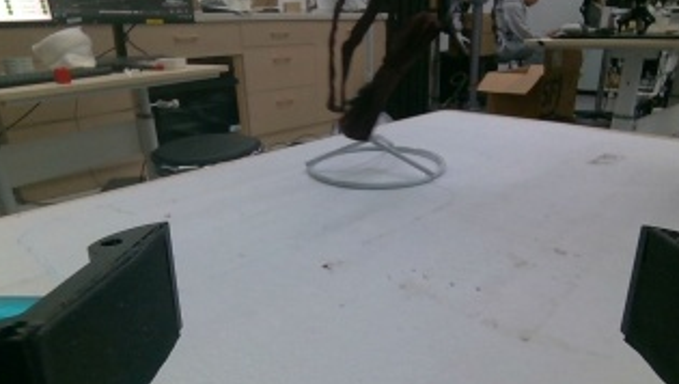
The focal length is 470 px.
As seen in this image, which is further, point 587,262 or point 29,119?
point 29,119

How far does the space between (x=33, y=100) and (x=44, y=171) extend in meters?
0.548

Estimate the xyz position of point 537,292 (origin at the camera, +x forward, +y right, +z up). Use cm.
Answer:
(24.5, 10.6, -5.4)

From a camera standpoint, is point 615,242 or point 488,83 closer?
point 615,242

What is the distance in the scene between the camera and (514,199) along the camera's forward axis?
1.237 ft

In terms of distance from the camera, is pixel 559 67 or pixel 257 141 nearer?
pixel 257 141

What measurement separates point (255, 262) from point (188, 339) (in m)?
0.079

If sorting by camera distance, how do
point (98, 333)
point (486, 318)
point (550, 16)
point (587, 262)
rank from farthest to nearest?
point (550, 16) → point (587, 262) → point (486, 318) → point (98, 333)

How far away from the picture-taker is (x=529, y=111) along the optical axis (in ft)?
7.340

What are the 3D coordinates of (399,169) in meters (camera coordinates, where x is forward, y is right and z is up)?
(0.465, 0.060, 0.022)

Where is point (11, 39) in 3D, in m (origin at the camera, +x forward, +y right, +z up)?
(2.052, -1.388, 0.642)

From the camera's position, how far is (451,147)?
53.5 centimetres

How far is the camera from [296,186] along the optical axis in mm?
427

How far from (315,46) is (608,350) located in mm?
3257

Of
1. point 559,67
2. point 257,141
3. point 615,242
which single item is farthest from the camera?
point 559,67

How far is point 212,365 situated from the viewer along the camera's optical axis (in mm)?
201

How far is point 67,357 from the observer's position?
6.2 centimetres

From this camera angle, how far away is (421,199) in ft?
1.261

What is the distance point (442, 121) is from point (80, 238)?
493 mm

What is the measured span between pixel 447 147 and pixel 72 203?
37.9cm

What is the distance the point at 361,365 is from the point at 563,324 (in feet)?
0.331

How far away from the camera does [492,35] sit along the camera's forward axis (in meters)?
3.682

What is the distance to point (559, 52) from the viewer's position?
223.6 centimetres
